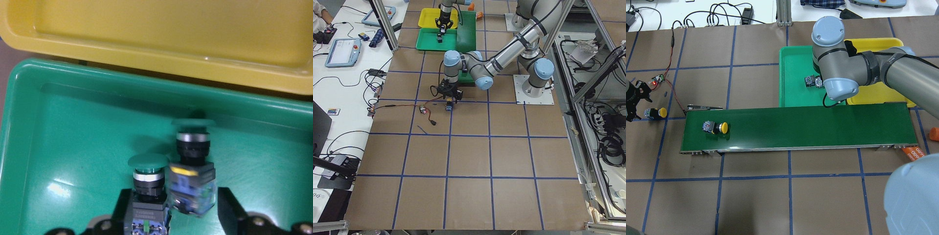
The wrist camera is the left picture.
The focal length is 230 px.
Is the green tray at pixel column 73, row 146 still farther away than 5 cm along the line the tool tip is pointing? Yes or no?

Yes.

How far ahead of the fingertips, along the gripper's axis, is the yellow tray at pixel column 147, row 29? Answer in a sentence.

Along the tool axis, the yellow tray at pixel column 147, row 29 sits beyond the tool tip by 8.5 cm.

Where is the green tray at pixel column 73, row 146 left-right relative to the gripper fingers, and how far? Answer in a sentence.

The left-right offset of the green tray at pixel column 73, row 146 with respect to the end effector is 10.4 cm to the left.

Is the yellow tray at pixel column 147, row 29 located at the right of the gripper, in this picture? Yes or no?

No.

